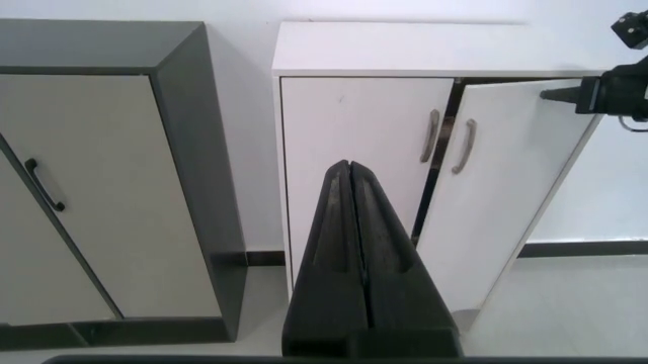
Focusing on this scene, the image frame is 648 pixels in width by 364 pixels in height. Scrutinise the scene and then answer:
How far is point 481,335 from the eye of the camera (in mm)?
927

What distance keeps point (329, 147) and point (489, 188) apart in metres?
0.29

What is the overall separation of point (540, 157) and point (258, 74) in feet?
1.79

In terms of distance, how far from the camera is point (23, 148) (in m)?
0.50

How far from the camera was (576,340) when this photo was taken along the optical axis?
0.93m

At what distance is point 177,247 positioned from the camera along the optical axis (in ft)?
2.11

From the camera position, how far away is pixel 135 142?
49.8cm

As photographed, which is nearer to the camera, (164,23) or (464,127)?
(464,127)

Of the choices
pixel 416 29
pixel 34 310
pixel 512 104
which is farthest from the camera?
pixel 34 310

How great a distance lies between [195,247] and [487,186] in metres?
0.54

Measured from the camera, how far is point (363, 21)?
0.66m

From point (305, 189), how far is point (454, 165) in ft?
0.80

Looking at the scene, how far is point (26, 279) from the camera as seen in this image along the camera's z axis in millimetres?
698

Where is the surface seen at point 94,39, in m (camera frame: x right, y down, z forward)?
(-0.351, -0.229, 0.526)

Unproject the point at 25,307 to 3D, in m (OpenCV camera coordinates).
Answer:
(-0.658, 0.270, 0.760)

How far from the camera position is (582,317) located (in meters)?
0.97

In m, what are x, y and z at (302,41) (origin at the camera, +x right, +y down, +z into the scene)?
(-0.030, -0.233, 0.542)

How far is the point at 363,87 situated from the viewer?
1.503 ft

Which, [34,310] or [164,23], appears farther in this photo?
[34,310]

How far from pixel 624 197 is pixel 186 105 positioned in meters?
1.23

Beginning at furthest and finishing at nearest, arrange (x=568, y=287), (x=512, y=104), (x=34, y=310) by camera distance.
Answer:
(x=568, y=287), (x=34, y=310), (x=512, y=104)

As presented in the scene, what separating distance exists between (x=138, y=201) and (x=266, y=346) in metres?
0.55

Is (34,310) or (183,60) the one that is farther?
(34,310)
